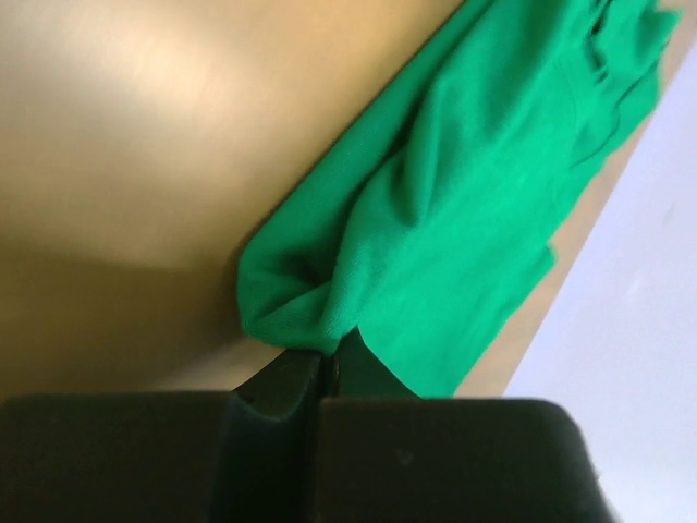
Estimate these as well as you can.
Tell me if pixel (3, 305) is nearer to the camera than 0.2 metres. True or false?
true
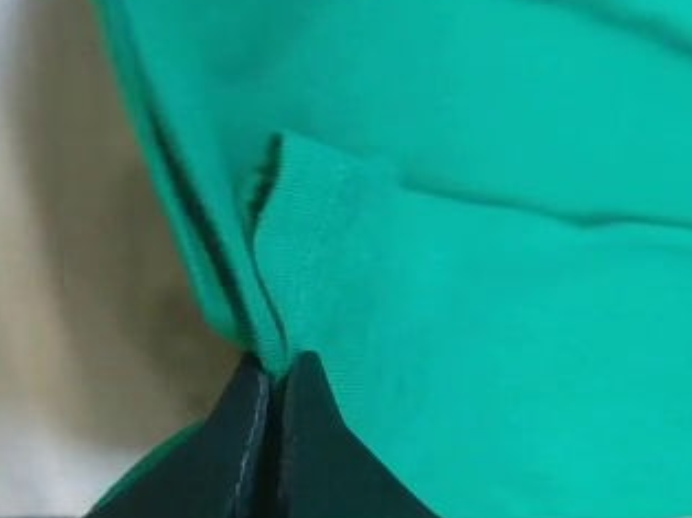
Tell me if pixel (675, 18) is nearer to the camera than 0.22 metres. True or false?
false
